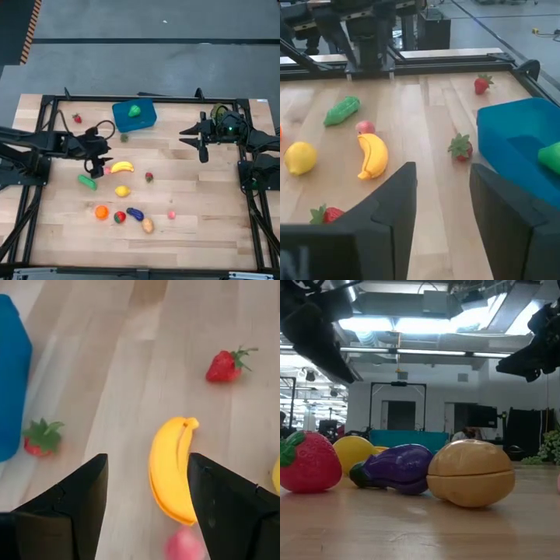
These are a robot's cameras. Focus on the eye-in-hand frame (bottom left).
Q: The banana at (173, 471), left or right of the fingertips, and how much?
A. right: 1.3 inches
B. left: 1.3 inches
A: A.
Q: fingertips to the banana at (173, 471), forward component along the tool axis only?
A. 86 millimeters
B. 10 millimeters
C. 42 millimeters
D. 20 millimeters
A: A.
